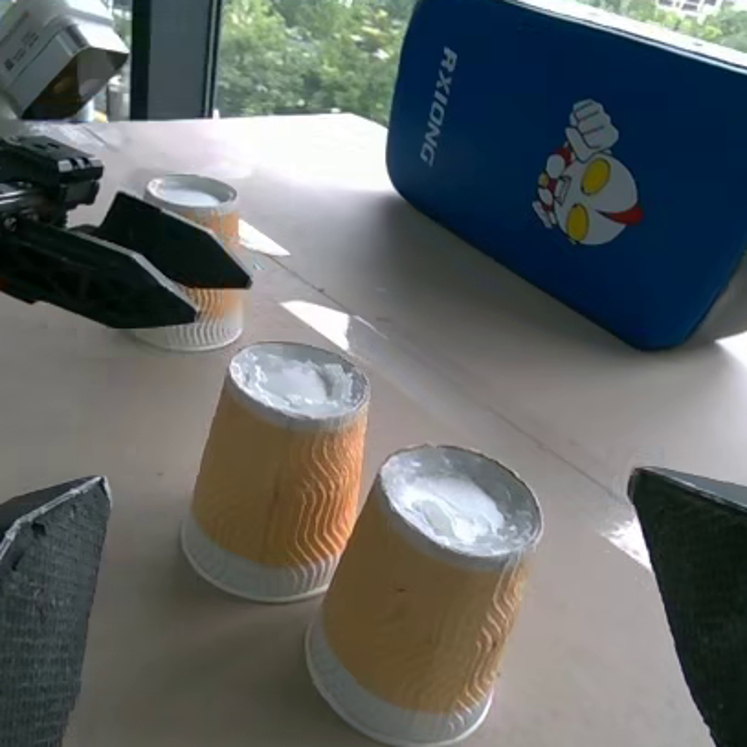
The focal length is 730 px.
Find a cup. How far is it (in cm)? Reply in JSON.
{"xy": [408, 635], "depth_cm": 22.8}
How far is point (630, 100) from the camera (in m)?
0.47
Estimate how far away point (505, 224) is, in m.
0.59
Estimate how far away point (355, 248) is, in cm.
58.0
